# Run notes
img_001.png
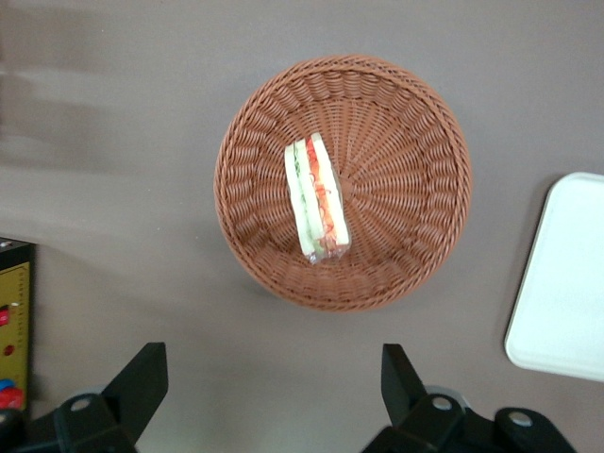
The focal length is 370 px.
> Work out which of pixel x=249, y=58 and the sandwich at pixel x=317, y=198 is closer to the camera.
The closer one is the sandwich at pixel x=317, y=198.
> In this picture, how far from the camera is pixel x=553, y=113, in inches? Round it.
Maybe 17 inches.
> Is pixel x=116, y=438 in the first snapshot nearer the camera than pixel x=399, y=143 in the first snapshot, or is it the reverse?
Looks like pixel x=116, y=438 in the first snapshot.
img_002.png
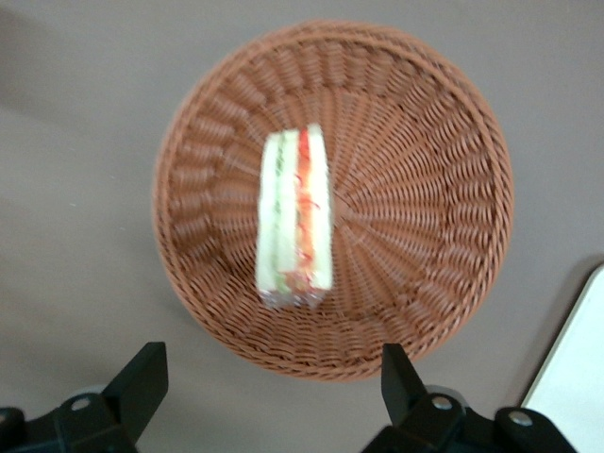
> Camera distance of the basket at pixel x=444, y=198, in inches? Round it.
13 inches from the camera.
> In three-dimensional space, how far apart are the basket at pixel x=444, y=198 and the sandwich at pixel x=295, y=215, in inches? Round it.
Around 6 inches.
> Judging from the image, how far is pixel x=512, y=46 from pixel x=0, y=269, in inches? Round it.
Close to 21 inches.
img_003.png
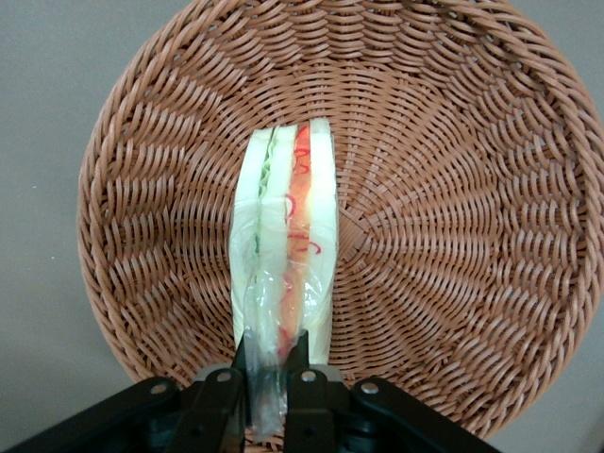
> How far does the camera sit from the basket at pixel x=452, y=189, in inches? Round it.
It's roughly 9 inches from the lens.
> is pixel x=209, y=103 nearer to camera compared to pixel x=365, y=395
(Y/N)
N.
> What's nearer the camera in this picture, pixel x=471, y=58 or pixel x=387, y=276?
Pixel x=471, y=58, I think.
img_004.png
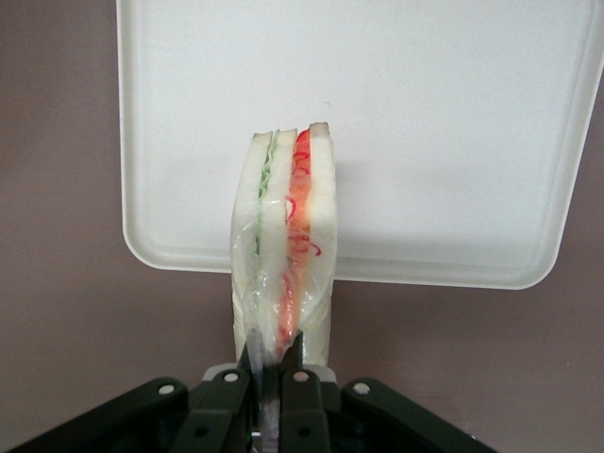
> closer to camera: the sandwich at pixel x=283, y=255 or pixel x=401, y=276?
The nearer one is the sandwich at pixel x=283, y=255.
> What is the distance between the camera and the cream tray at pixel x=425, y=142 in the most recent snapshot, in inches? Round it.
I'd estimate 12 inches.
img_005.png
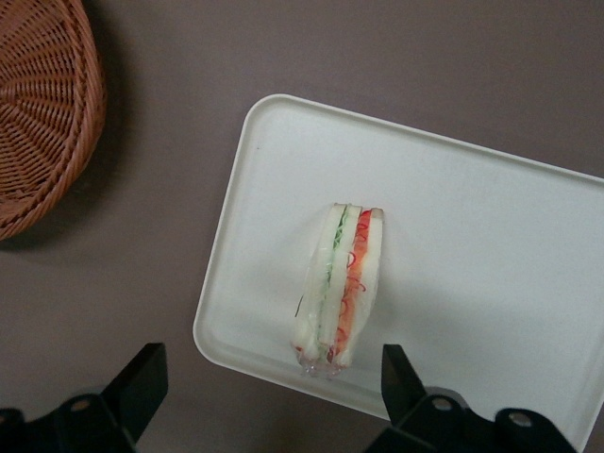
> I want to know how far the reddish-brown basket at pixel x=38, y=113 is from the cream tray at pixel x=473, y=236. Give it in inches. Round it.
Looks like 17 inches.
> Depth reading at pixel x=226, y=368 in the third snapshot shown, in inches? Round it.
Pixel x=226, y=368 in the third snapshot shown sits about 5 inches away.
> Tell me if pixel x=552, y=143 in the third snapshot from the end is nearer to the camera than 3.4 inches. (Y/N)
N.
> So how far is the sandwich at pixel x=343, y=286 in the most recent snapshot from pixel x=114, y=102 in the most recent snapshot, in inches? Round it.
Just about 11 inches.
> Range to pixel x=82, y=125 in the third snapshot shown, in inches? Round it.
I'd say 10 inches.
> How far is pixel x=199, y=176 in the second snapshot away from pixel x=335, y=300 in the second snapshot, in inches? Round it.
I get 7 inches.
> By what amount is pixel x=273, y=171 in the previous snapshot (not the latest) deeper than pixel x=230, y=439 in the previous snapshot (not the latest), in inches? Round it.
By about 4 inches.
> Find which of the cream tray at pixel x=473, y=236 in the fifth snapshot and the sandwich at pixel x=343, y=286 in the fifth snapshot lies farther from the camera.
My answer is the cream tray.
